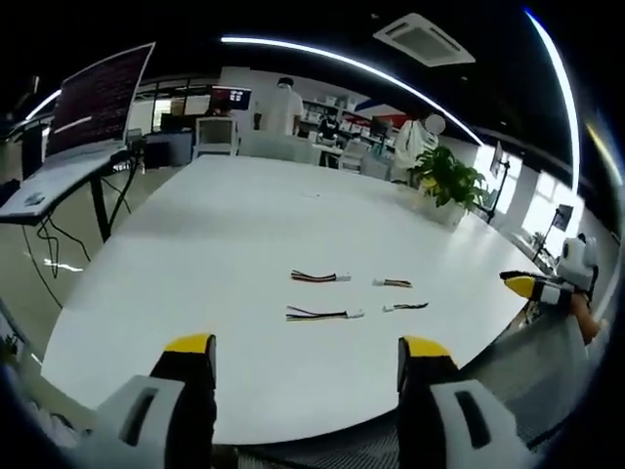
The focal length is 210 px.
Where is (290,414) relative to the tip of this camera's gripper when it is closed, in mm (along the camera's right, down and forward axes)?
(-15, 97, 6)

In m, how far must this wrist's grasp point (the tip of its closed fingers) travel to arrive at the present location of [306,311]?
0.124

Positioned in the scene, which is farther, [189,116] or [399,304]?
[189,116]

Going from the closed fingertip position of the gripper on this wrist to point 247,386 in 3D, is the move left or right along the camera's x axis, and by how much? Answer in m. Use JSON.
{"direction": "left", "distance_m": 0.054}

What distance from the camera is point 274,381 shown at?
0.516 feet

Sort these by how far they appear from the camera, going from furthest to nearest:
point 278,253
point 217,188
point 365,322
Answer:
point 217,188
point 278,253
point 365,322

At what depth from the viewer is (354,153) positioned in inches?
118.84

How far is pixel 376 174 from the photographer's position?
2.977 m

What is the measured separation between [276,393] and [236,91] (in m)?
3.868

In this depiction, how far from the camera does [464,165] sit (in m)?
0.633

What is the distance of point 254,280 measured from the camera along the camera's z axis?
10.65 inches

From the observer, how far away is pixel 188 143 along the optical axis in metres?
3.139

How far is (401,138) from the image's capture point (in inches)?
58.29

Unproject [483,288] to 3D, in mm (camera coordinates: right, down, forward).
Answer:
(433, 116, 370)

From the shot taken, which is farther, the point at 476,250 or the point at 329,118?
the point at 329,118

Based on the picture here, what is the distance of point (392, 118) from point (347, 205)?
18.710ft

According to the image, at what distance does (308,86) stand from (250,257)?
599.5 cm

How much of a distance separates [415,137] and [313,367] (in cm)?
177.8

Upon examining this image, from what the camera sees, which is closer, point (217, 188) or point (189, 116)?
point (217, 188)

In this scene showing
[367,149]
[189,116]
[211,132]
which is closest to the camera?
[211,132]

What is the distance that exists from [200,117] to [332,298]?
2.522 meters

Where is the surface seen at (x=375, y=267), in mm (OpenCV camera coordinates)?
(118, 46, 362)

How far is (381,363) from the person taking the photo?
0.191 m

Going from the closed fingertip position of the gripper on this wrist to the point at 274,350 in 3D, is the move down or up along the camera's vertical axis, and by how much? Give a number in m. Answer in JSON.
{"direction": "down", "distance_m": 0.059}

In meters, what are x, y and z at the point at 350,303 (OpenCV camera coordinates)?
(0.054, 0.084, 0.270)

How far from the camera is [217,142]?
203.0 centimetres

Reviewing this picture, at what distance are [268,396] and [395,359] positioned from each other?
14.7 centimetres
